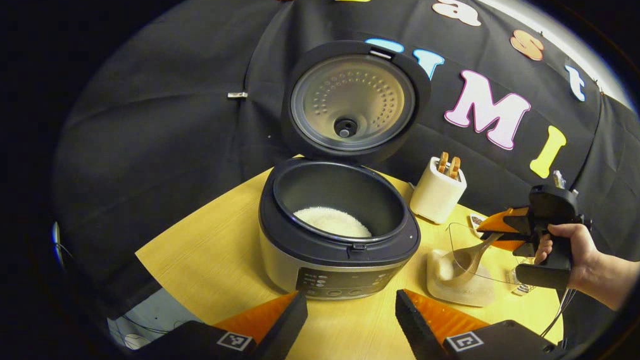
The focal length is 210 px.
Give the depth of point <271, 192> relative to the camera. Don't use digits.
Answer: twenty-seven centimetres
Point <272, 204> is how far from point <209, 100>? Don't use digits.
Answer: seventy-two centimetres
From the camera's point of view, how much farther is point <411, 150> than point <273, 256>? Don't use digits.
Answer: fifty-four centimetres
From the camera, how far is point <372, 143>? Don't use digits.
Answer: thirty-six centimetres
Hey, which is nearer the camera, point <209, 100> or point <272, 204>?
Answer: point <272, 204>
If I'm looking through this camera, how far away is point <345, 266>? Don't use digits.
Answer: nineteen centimetres
